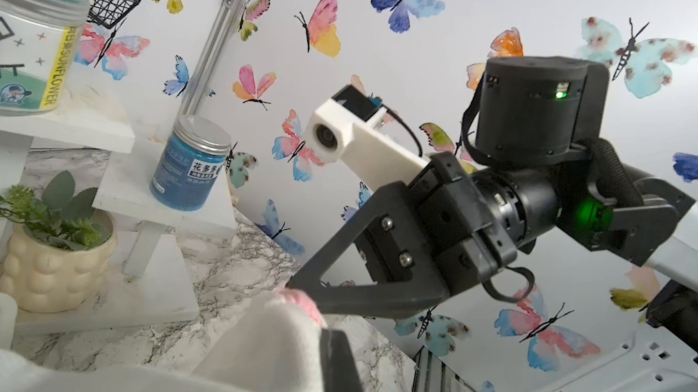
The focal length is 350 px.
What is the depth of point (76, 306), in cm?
38.9
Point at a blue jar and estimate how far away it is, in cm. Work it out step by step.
Position in the image: (193, 158)
Edge pixels: (163, 152), (217, 175)
Span in pixels = √((217 − 163)² + (175 − 152)²) = 59 px
True span ≈ 6.1 cm
Depth = focal length × true span / span in pixels = 350 × 6.1 / 59 = 36.2 cm
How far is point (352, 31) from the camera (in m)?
0.708
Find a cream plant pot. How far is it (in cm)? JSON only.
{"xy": [48, 279], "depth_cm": 34.8}
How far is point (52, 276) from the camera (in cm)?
34.7
